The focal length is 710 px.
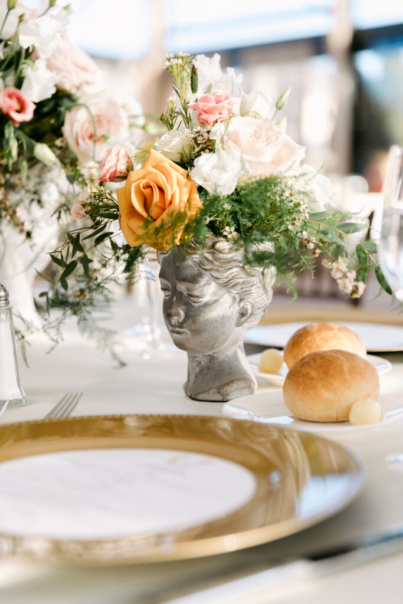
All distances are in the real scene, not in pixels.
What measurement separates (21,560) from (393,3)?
828cm

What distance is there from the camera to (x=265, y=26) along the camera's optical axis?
8.72 meters

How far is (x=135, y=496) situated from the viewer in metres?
0.55

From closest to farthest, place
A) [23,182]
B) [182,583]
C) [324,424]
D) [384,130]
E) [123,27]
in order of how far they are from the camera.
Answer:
[182,583] → [324,424] → [23,182] → [384,130] → [123,27]

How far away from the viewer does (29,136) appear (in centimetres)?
139

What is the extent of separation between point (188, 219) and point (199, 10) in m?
9.30

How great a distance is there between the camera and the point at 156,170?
0.81 m

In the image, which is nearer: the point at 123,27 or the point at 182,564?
the point at 182,564

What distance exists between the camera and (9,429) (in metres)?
0.71

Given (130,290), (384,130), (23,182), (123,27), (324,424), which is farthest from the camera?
(123,27)

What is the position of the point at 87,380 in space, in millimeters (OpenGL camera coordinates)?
(-181, -124, -1130)

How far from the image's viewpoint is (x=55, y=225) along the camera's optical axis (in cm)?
141

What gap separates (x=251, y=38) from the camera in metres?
8.83

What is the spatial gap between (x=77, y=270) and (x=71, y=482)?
57 centimetres

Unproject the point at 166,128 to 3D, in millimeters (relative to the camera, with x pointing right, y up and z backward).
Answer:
(-49, 242, -995)

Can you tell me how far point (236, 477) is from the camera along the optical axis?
0.59 metres

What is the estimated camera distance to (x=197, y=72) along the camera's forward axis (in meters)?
0.96

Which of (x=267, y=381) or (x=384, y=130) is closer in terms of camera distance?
(x=267, y=381)

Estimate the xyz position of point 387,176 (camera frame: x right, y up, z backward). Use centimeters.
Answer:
(19, 13, -74)

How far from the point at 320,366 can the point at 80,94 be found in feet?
2.79

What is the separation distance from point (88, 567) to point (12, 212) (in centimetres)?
96

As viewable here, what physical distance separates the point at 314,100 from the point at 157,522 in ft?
27.3

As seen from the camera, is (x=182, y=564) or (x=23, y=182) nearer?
(x=182, y=564)
